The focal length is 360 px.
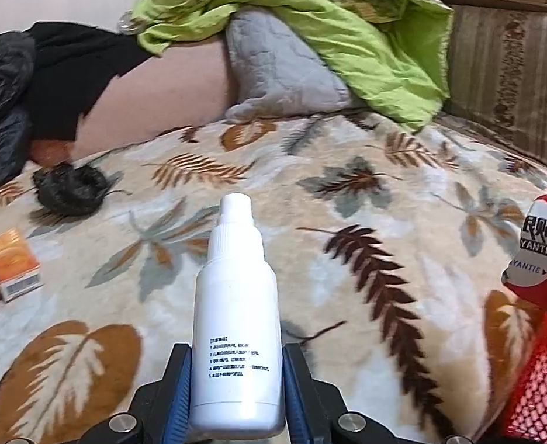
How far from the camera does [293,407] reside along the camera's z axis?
0.086 m

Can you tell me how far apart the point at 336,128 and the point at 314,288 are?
452 mm

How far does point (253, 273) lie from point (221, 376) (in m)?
0.038

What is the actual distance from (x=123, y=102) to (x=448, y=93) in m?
0.729

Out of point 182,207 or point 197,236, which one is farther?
point 182,207

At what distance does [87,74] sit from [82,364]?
63.9cm

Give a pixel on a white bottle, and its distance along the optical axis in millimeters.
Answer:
(236, 334), 102 millimeters

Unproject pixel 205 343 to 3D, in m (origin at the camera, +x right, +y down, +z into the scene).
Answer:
(-0.020, 0.036, 0.102)

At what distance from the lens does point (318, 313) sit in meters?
0.260

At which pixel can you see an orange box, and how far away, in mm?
(13,263), 286 mm

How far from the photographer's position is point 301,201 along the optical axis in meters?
0.414

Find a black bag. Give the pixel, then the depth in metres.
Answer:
(72,188), 0.376 metres

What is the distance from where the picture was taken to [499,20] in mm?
593

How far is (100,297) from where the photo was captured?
282mm

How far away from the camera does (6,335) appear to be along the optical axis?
0.234 m

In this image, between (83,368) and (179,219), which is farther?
(179,219)

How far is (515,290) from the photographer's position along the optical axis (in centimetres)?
18.0

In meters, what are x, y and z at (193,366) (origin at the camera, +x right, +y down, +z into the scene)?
(-0.024, 0.043, 0.100)

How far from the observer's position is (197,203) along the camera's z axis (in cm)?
40.7

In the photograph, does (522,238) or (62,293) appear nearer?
(522,238)
